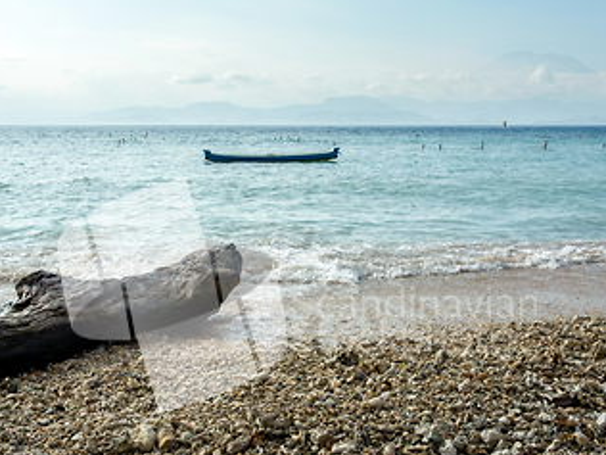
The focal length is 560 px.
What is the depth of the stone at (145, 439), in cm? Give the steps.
Opposite edges: (143, 423), (143, 451)
Actual size: about 20.5 cm
Size in the image = 451 - 423 = 28 px
Depth = focal length * actual size / size in the image = 560 * 20.5 / 28 = 410.0 cm
